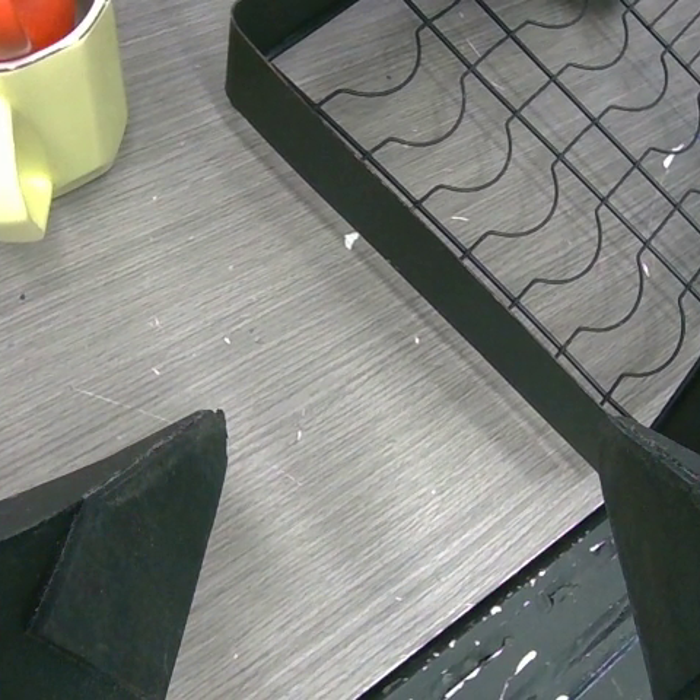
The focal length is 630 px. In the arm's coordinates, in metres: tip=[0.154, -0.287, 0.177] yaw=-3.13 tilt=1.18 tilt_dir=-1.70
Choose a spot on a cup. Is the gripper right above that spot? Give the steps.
Cup: pixel (24, 117)
Going straight down, the gripper lands at: (300, 483)
Offset right in the picture: about -0.114 m
Offset up in the picture: about 0.111 m
Picture right, in the arm's axes = (cos(yaw), sin(yaw)) = (cos(-3.13), sin(-3.13)) = (-1.000, -0.012)
Picture up, in the arm's axes = (-sin(yaw), cos(yaw)) = (0.012, -1.000)
Move = offset right * picture right + offset up * picture up = -0.114 * (-1.000, -0.012) + 0.111 * (0.012, -1.000) = (0.115, -0.110) m
Goal = tip + move = (0.154, -0.287) + (0.115, -0.110) = (0.269, -0.397) m
Length of the move = sqrt(0.115^2 + (-0.110)^2) = 0.159 m
Lined up (within 0.02 m)? 0.159 >= 0.02, so no
